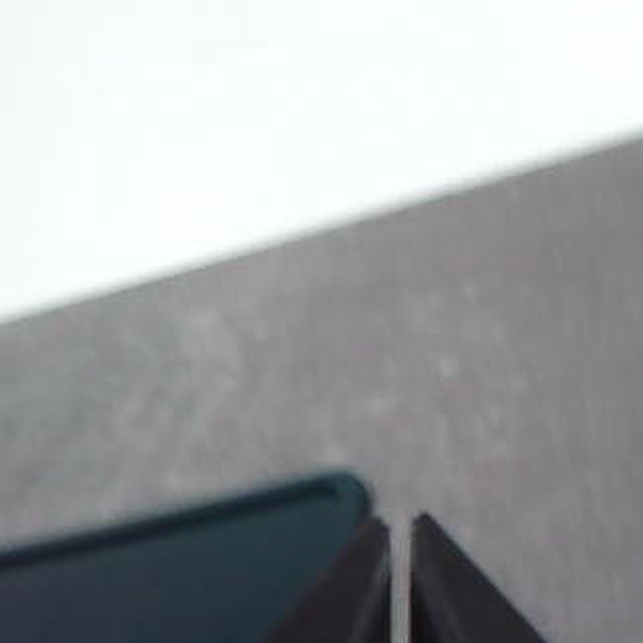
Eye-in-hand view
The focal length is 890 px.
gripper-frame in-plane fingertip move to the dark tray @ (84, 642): 14cm left, then 20cm down.
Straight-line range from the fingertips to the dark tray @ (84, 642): 32cm.
